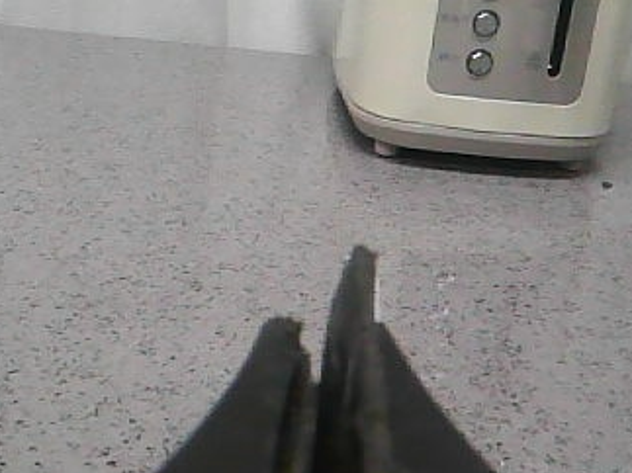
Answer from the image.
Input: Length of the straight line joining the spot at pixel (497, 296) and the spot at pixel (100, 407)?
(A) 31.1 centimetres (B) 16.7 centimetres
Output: (B) 16.7 centimetres
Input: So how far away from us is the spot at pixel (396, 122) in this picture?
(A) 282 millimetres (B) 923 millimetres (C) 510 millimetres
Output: (C) 510 millimetres
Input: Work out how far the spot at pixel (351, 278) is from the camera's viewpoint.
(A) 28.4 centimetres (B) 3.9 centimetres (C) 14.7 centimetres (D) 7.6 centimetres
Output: (C) 14.7 centimetres
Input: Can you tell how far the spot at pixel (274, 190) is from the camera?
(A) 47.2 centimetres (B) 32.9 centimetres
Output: (A) 47.2 centimetres
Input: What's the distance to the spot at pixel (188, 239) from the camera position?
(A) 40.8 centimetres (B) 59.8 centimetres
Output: (A) 40.8 centimetres
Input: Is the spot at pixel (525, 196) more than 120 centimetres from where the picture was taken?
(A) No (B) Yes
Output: (A) No
